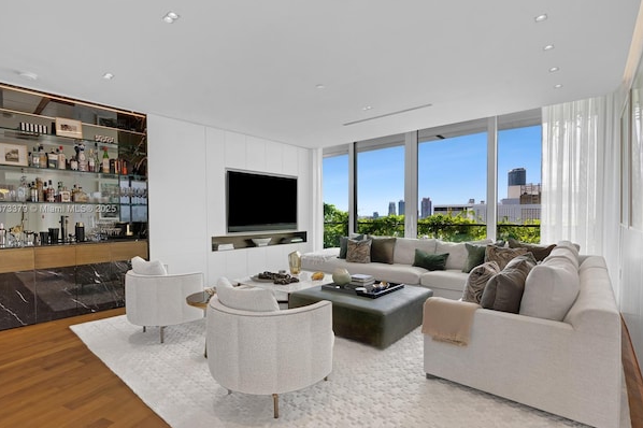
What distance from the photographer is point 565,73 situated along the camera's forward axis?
339 cm

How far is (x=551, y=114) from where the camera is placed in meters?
4.87

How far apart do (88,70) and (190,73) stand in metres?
0.97

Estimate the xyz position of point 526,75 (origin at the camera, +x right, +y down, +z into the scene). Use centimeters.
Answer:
(212, -143, 341)

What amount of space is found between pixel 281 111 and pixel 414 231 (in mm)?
3443

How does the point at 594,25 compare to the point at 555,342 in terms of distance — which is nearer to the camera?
the point at 555,342

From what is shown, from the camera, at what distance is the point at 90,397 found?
2.30 metres

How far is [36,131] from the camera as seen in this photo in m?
3.92

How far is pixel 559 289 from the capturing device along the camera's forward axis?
2.05 m

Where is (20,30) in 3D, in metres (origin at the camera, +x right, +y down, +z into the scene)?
(-2.29, -1.40, 2.51)

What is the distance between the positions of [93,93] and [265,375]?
150 inches

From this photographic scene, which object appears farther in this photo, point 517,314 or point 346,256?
point 346,256

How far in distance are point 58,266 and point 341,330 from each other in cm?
343

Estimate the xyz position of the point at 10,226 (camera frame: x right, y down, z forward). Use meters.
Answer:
(-3.55, 0.14, 3.80)

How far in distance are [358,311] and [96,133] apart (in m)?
4.14

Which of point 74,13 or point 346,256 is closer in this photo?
point 74,13

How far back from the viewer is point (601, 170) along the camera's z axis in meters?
4.50

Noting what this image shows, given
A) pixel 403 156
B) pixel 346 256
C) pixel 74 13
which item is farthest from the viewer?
pixel 403 156

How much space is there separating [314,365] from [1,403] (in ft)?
7.00

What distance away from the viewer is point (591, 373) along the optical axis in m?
1.85

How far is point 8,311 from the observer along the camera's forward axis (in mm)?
3630

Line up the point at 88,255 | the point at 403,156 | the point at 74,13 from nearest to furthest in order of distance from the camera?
the point at 74,13 → the point at 88,255 → the point at 403,156

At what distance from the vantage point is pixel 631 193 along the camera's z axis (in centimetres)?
269
